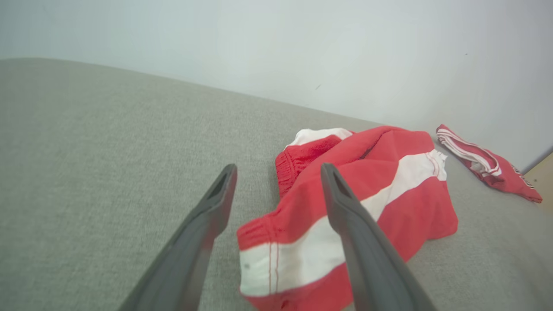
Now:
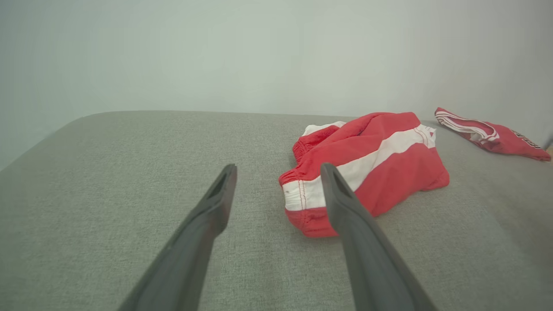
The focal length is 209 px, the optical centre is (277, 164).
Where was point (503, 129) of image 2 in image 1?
[504, 162]
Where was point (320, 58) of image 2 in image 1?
[325, 40]
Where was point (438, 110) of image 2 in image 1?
[440, 127]
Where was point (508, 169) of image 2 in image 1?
[507, 211]
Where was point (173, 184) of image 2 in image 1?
[83, 194]
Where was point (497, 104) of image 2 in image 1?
[491, 129]
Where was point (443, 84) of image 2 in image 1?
[447, 98]
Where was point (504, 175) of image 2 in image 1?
[505, 220]
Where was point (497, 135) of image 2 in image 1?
[499, 170]
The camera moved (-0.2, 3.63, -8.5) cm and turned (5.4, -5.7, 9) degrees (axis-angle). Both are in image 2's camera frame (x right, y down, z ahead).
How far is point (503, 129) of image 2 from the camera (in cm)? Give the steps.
Match in image 1: (504, 162)
Lens distortion: too large to triangulate
Estimated depth ≈ 46.9 cm
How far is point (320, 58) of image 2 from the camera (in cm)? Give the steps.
Match in image 1: (325, 40)
Lens distortion: small
With the camera's turn undone = (325, 40) rotated by (-5.4, 5.7, -9) degrees = (326, 56)
Parallax in x = 326 − 320 = 6 px, too small to triangulate
Estimated depth ≈ 58.6 cm
